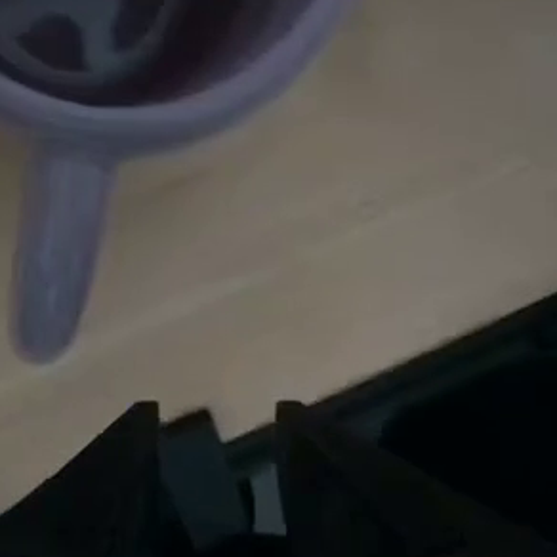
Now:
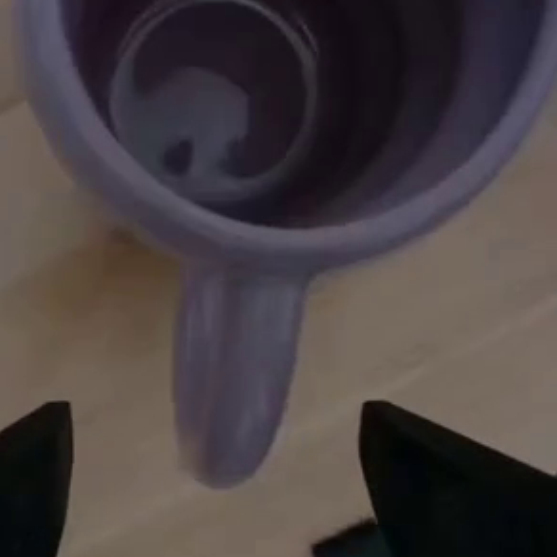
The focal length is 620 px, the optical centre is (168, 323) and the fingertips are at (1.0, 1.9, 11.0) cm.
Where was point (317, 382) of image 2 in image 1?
[159, 273]
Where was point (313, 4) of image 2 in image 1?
out of view
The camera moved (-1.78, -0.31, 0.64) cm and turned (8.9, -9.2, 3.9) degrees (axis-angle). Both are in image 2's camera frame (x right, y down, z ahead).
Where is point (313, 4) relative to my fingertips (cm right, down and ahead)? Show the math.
Match in image 1: out of view, so can't triangulate
Estimated depth ≈ 17.9 cm
Right of the camera = (x - centre x) * depth / focal length = (313 - 168) * 17.9 / 620 = 4.2 cm
Down from the camera = (y - centre y) * depth / focal length = (4 - 323) * 17.9 / 620 = -9.2 cm
From the fingertips = (right, down, depth) - fingertips = (4.2, -9.2, 17.9) - (1.0, 1.9, 11.0) = (3.2, -11.1, 6.9) cm
Between the fingers? no
